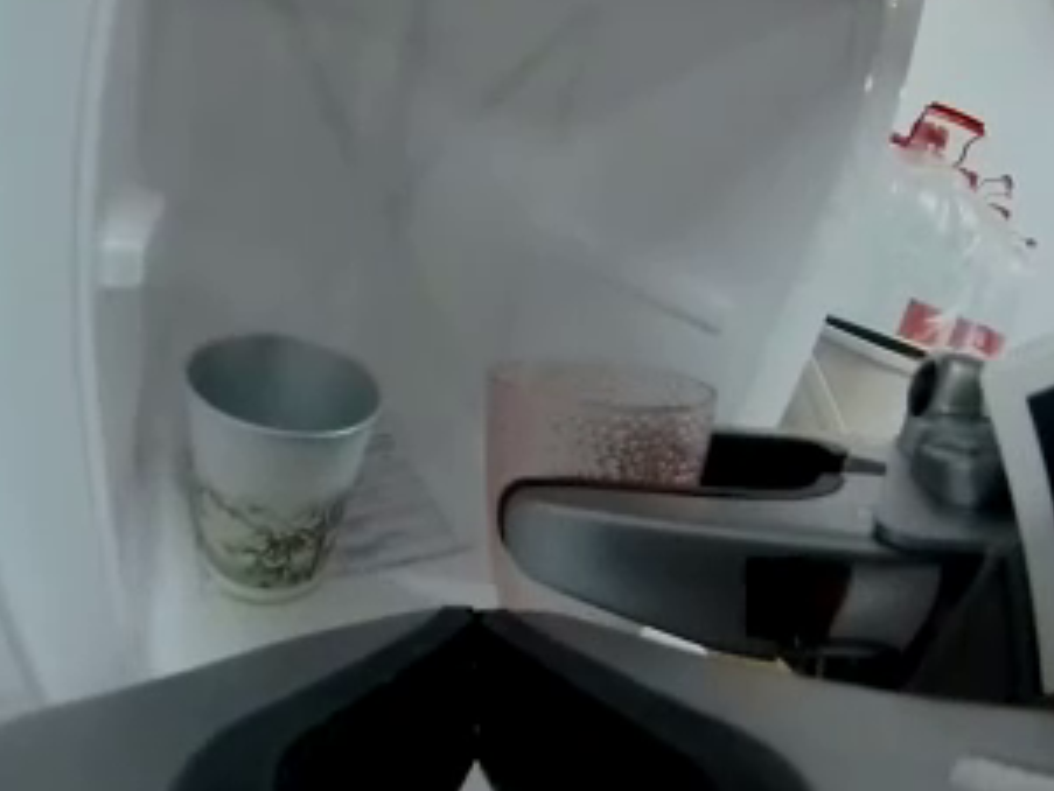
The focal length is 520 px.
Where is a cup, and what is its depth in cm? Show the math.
Pixel: (281, 414)
Edges: (283, 337), (283, 596)
Size in pixels = 596 - 337 = 259 px
Physical size ~ 10.6 cm
Depth = focal length * physical size / size in pixels = 520 * 10.6 / 259 = 21.3 cm
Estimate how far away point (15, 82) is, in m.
0.063
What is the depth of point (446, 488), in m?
0.307
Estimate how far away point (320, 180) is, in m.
0.253
